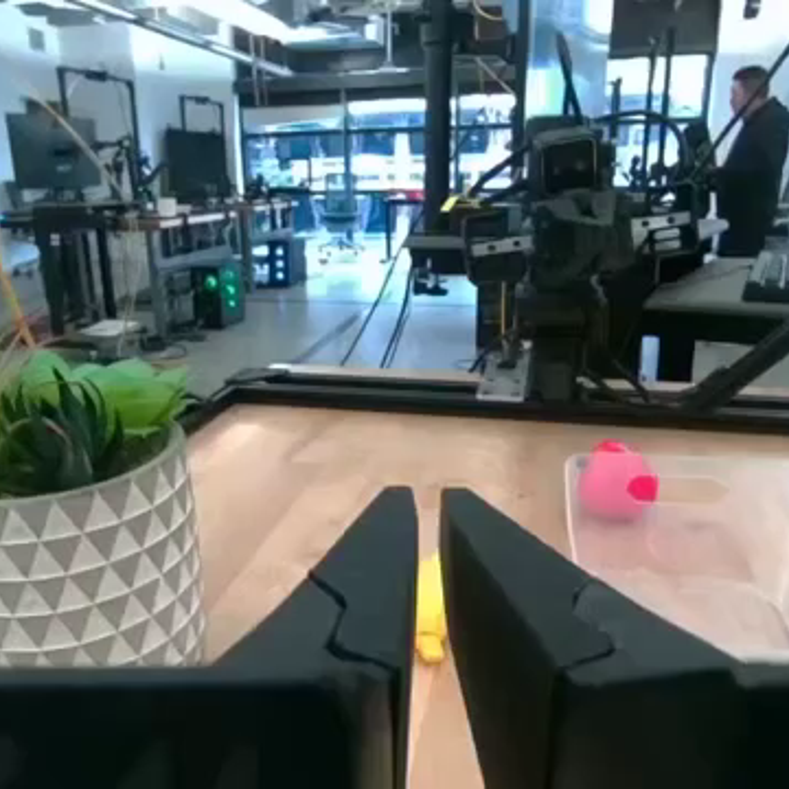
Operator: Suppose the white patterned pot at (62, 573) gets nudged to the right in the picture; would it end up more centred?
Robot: yes
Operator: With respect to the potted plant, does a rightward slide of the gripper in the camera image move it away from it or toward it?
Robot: away from it
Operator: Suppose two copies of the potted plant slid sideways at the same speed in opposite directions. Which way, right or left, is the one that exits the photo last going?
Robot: right
